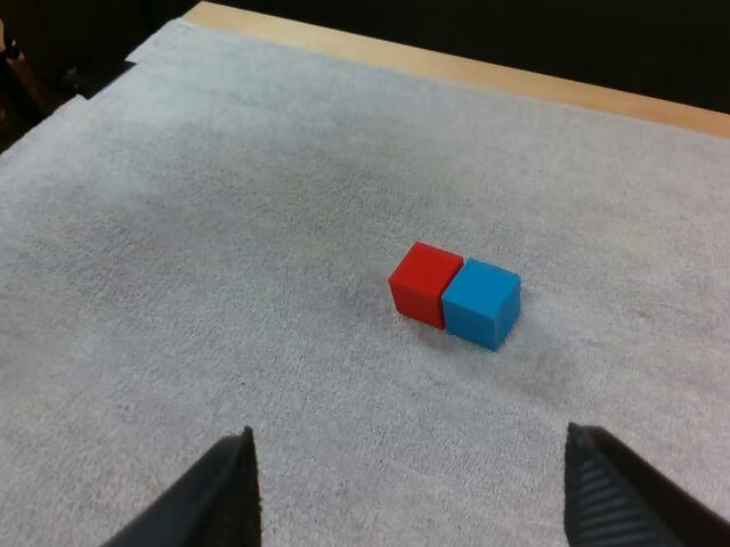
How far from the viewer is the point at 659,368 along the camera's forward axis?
0.454 m

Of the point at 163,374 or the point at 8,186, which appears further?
the point at 8,186

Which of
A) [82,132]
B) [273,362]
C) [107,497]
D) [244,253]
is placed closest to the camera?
[107,497]

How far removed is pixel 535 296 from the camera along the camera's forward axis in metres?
0.504

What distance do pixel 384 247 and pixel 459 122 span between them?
15.9cm

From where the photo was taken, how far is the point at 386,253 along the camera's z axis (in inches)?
21.78

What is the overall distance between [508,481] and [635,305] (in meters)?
0.158

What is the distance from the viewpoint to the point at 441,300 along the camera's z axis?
469 millimetres

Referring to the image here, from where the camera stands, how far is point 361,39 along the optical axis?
2.458ft

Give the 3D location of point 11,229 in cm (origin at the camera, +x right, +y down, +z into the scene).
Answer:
(-33.3, -5.1, 64.6)

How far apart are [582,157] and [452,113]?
131 mm

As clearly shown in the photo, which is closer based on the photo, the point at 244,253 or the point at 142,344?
the point at 142,344

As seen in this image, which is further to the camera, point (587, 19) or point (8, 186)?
point (587, 19)

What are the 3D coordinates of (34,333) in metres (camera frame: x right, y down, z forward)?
(-0.271, 0.039, 0.561)

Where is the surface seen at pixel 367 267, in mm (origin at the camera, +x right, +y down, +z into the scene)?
(-4, -14, 548)

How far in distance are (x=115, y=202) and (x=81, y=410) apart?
8.63 inches

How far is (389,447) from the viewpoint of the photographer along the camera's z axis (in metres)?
0.450

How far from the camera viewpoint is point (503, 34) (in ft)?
2.861

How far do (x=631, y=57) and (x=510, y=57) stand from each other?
143mm

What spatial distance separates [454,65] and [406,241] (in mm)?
236

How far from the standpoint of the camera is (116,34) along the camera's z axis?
2.742 feet

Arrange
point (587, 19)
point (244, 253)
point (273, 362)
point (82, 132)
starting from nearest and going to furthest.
point (273, 362) < point (244, 253) < point (82, 132) < point (587, 19)

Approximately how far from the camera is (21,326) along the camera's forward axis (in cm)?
56.8
